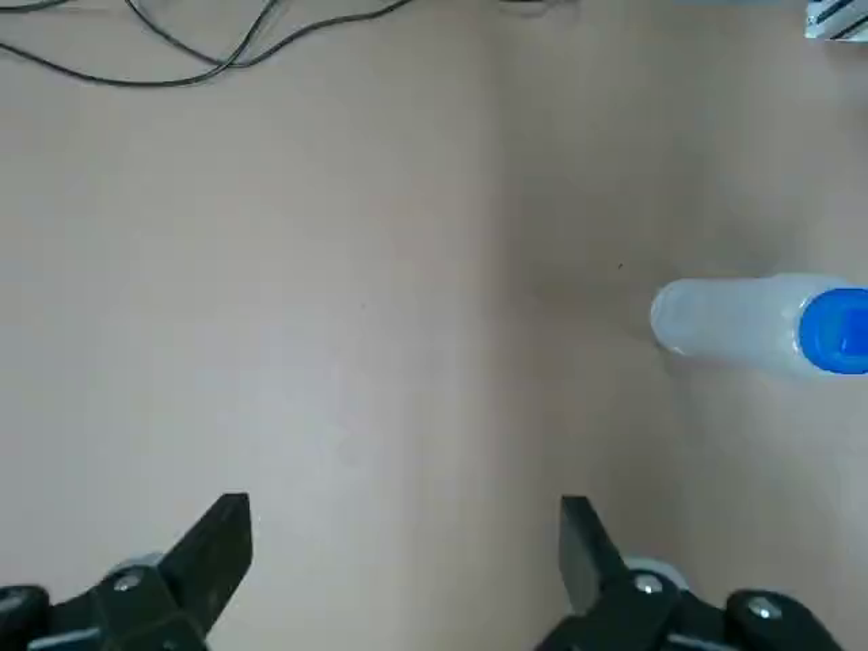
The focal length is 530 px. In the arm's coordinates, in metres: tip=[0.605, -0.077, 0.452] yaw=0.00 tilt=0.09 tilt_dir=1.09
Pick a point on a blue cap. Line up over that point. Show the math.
Blue cap: pixel (833, 328)
Spot straight below the gripper: (420, 357)
Gap right in the picture ≈ 0.286 m
Gap up in the picture ≈ 0.041 m
Picture right, in the arm's axes = (cos(yaw), sin(yaw)) = (cos(0.00), sin(0.00)) = (1.000, 0.000)
Picture up, in the arm's axes = (-sin(yaw), cos(yaw)) = (0.000, 1.000)
Move = gap right × picture right + gap up × picture up = 0.286 × (1.000, 0.000) + 0.041 × (0.000, 1.000) = (0.286, 0.041) m
Target = tip + move = (0.605, -0.077) + (0.286, 0.041) = (0.891, -0.036) m
Distance to move = √(0.286² + 0.041²) = 0.289 m
Lined up already (within 0.02 m)? 0.289 ≥ 0.02, so no
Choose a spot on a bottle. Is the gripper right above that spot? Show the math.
Bottle: pixel (800, 324)
Spot straight below the gripper: (420, 357)
Gap right in the picture ≈ 0.276 m
Gap up in the picture ≈ 0.044 m
Picture right, in the arm's axes = (cos(yaw), sin(yaw)) = (cos(0.00), sin(0.00)) = (1.000, 0.000)
Picture up, in the arm's axes = (-sin(yaw), cos(yaw)) = (0.000, 1.000)
Move = gap right × picture right + gap up × picture up = 0.276 × (1.000, 0.000) + 0.044 × (0.000, 1.000) = (0.276, 0.044) m
Target = tip + move = (0.605, -0.077) + (0.276, 0.044) = (0.881, -0.033) m
Distance to move = √(0.276² + 0.044²) = 0.279 m
Lined up (within 0.02 m)? 0.279 ≥ 0.02, so no
